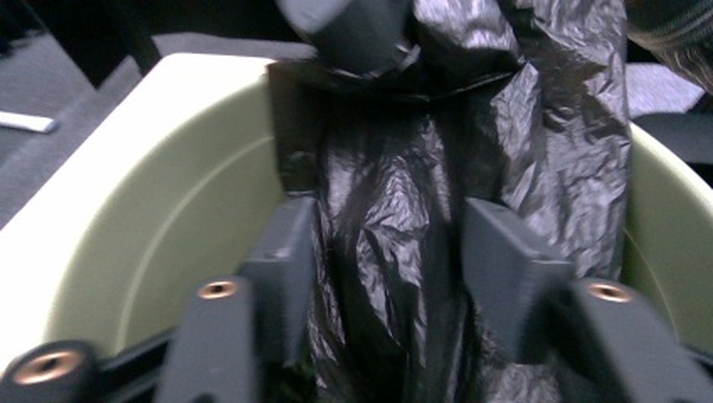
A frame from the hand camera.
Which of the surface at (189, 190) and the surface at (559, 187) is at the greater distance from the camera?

the surface at (189, 190)

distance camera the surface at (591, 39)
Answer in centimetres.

around 12.4 cm

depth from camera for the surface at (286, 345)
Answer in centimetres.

around 7.3 cm

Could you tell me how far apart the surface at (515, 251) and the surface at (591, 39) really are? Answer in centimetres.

around 9.4 cm

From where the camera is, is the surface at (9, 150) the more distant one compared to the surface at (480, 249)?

yes

